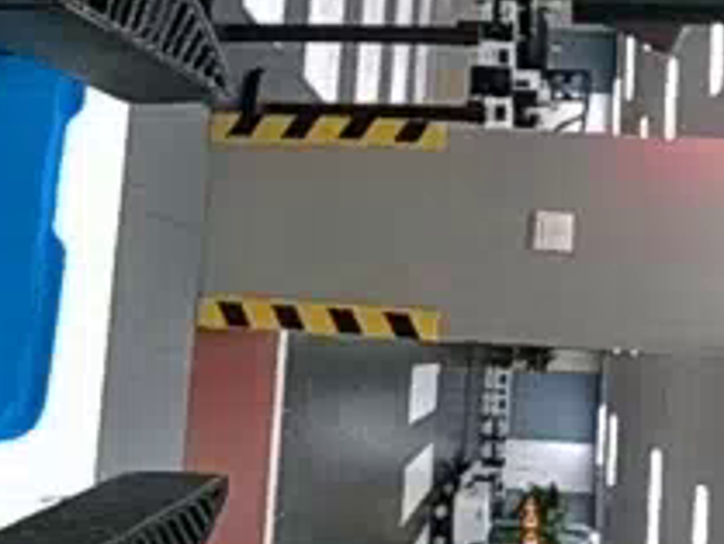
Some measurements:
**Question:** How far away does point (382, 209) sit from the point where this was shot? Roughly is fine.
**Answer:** It's 241 centimeters away.

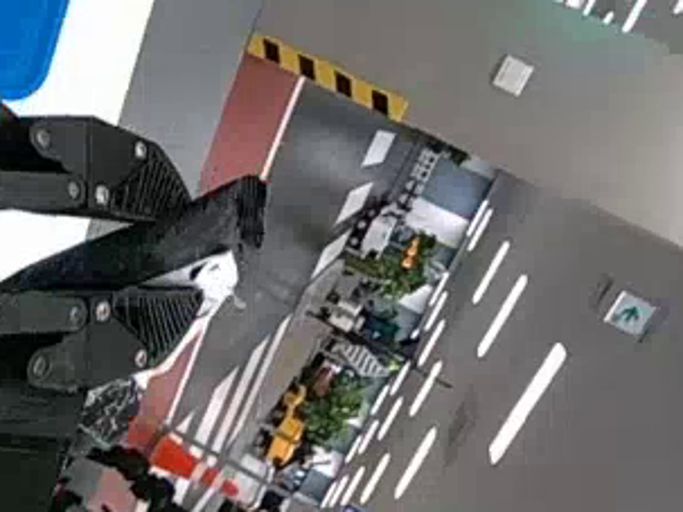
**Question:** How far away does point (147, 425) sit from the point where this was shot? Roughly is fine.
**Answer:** It's 384 centimeters away.

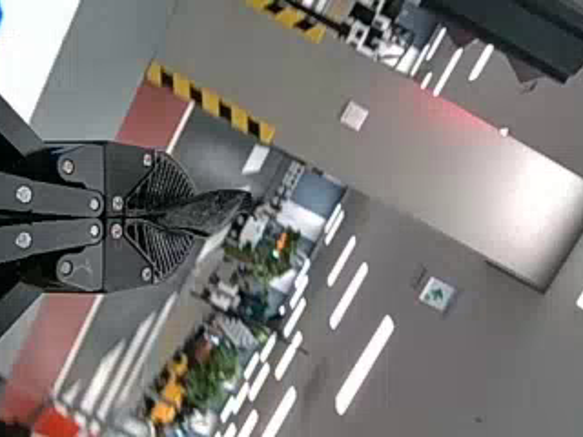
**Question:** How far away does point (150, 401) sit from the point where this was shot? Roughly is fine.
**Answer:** It's 674 centimeters away.

